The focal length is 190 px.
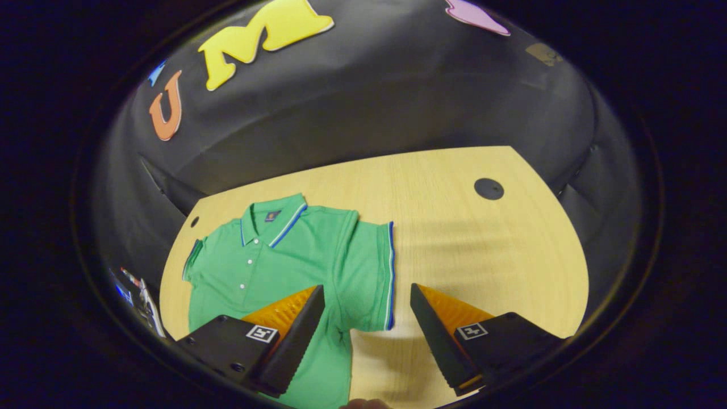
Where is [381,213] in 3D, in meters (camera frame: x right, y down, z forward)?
(0.027, 0.007, 0.277)

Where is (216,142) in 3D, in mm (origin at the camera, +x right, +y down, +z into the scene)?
(-408, -211, 346)

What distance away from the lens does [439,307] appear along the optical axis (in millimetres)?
95

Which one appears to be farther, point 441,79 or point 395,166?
point 395,166

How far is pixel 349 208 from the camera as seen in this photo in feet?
1.00

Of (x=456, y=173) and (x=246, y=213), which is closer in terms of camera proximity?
(x=456, y=173)

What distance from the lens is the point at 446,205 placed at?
0.25m

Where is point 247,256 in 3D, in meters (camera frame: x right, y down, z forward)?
(-0.217, 0.099, 0.279)

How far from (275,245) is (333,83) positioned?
0.34m

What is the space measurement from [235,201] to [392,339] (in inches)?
20.96

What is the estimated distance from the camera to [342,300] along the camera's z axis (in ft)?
0.65

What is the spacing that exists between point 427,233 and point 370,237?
0.08 m

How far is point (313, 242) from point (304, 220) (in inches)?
2.39

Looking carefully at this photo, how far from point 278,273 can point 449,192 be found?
0.990 feet

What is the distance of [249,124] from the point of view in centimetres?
31.6

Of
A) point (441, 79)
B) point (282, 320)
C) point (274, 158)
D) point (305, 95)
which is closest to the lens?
point (282, 320)

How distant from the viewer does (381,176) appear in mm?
340

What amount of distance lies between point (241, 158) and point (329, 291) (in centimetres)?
45.0

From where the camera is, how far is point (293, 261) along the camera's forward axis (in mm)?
250

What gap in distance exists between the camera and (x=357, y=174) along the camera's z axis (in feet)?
1.20

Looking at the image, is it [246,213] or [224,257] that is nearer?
[224,257]

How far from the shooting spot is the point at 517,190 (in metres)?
0.23

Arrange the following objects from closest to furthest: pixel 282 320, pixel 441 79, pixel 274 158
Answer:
pixel 282 320, pixel 441 79, pixel 274 158
